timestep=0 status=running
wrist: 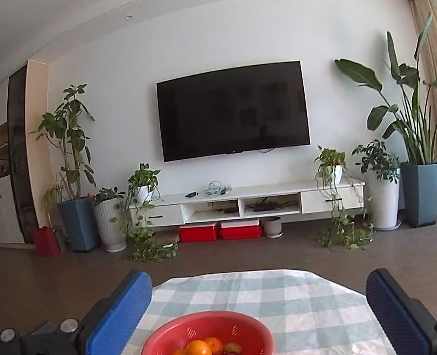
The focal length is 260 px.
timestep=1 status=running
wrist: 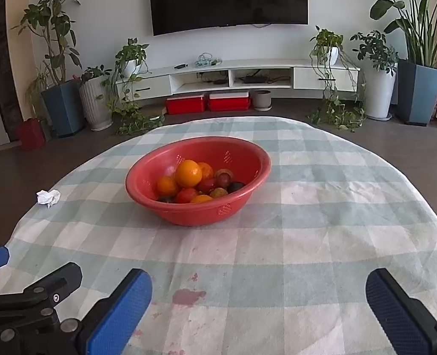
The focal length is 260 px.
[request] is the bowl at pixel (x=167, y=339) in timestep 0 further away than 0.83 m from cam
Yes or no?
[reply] No.
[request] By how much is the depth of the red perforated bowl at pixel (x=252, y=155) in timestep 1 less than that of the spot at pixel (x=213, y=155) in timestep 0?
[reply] 2.03 m.
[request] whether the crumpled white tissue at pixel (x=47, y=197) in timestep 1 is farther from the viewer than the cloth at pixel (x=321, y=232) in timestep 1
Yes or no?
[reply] Yes.
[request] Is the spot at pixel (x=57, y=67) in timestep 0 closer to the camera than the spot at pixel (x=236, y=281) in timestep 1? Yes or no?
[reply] No.
